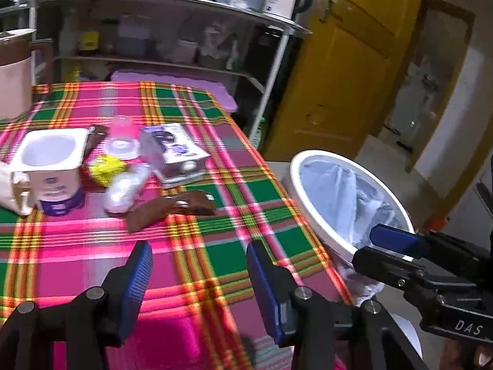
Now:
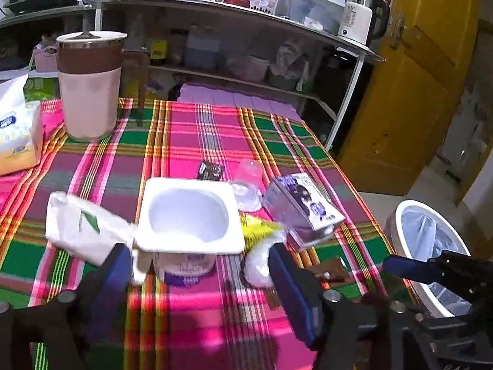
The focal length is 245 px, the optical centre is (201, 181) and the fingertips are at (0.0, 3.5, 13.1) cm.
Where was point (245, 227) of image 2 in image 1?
[103, 165]
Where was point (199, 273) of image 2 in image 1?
[62, 199]
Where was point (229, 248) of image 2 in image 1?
[67, 166]
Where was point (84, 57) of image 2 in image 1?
[2, 52]
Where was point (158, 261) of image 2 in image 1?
[35, 193]
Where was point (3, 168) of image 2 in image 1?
out of view
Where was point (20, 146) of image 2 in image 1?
out of view
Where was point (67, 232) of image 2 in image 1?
out of view
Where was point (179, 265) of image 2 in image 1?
[44, 191]
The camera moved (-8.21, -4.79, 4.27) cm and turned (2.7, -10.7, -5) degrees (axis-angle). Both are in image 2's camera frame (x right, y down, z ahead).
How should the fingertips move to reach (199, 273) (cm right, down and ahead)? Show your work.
Match in image 1: (62, 199)
Lens distortion: too large to triangulate
Depth by eye ~ 15.9 cm
Right of the camera ~ -0.1 cm
Down from the camera ~ 6.3 cm
From the fingertips = (right, down, depth) - fingertips = (-0.1, 6.3, 15.9) - (0.0, 3.5, 13.1) = (-0.1, 2.8, 2.8) cm
Between the fingers? no
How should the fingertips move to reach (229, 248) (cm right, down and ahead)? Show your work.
Match in image 1: (67, 166)
Lens distortion: too large to triangulate
Depth by eye ~ 13.5 cm
Right of the camera = (x - centre x) * depth / focal length = (229 - 201) * 13.5 / 245 = 1.5 cm
Down from the camera = (y - centre y) * depth / focal length = (248 - 181) * 13.5 / 245 = 3.7 cm
From the fingertips = (right, down, depth) - fingertips = (1.5, 3.7, 13.5) - (0.0, 3.5, 13.1) = (1.5, 0.2, 0.4) cm
Between the fingers? yes
